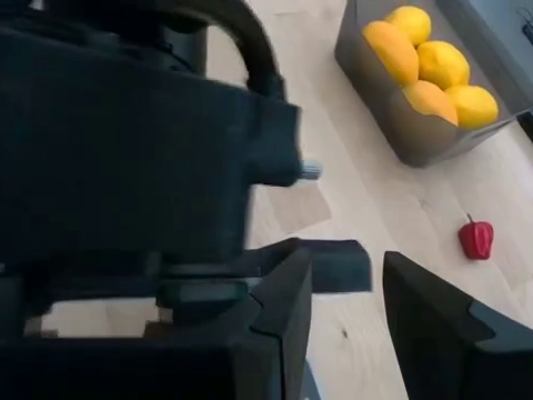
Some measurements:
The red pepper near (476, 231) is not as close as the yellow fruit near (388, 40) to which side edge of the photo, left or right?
left

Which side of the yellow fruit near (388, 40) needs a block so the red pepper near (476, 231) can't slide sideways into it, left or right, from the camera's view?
right

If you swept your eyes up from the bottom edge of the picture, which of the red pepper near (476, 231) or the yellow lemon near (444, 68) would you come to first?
the red pepper

